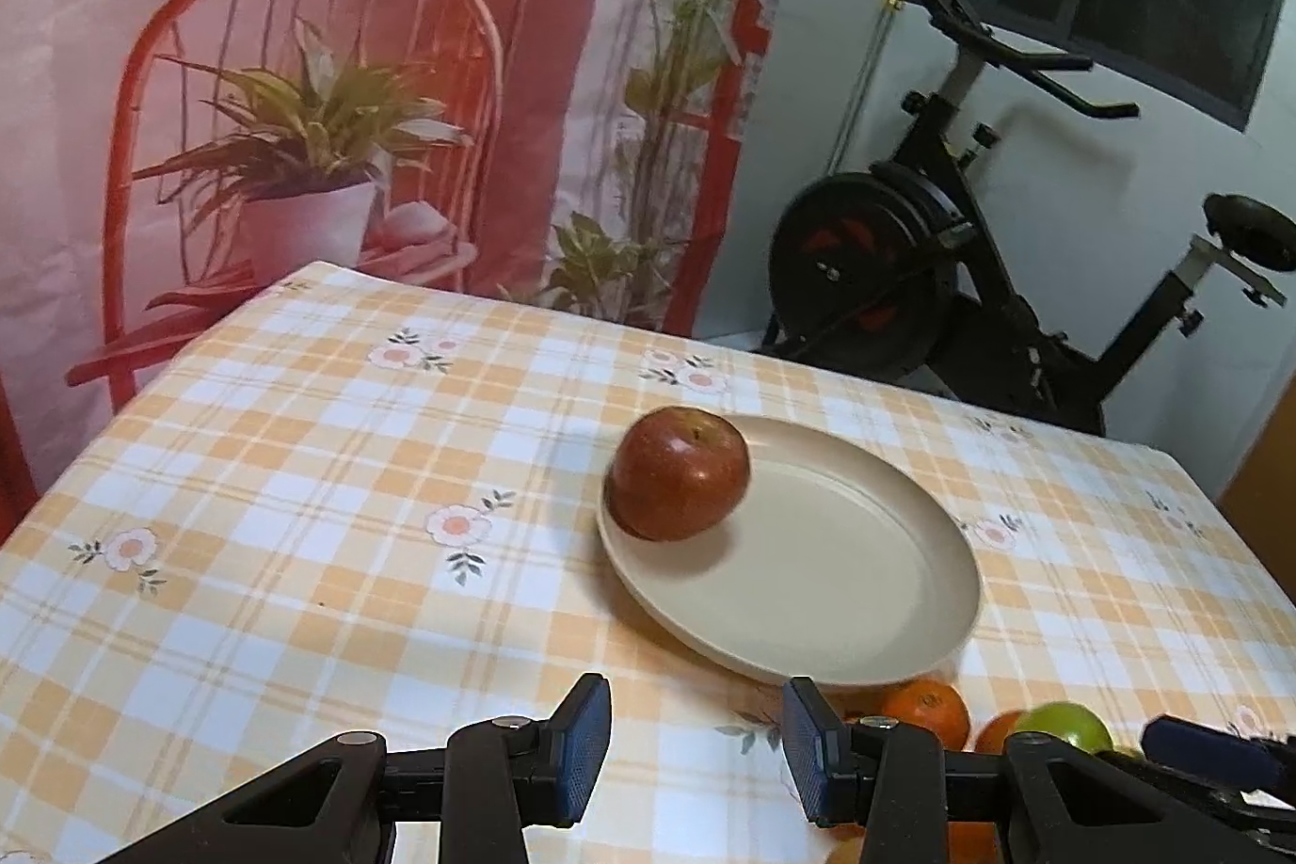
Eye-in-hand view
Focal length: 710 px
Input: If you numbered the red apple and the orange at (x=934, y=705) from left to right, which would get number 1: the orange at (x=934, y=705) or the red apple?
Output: the red apple
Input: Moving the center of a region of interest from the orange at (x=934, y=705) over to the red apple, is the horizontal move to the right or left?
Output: left
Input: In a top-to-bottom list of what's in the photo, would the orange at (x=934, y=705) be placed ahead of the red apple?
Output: no
